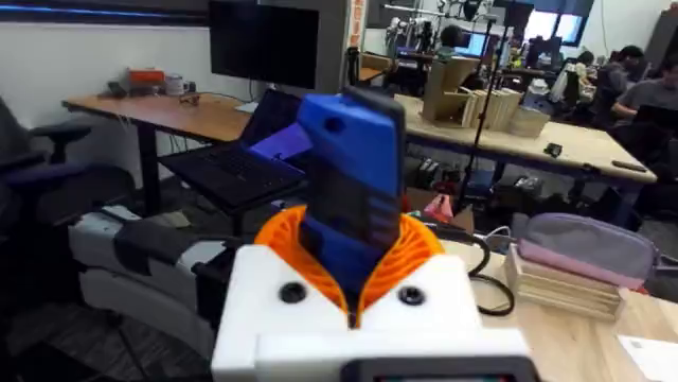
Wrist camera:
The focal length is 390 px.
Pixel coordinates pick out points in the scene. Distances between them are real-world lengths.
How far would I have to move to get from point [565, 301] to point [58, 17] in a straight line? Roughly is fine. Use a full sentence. Point [565, 301] and point [58, 17] are 2.1 m apart.
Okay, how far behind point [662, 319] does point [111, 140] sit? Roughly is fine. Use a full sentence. Taking point [662, 319] as the reference, point [111, 140] is farther away by 1.3 m.
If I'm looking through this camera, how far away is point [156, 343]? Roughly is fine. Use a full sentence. From where the picture was taken, point [156, 343] is about 1.6 m away.
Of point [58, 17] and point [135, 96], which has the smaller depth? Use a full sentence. Comparing point [58, 17] and point [135, 96], the smaller distance from the camera belongs to point [58, 17].
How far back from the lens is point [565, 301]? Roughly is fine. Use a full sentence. Seen from the camera, point [565, 301] lies at a depth of 0.7 m.
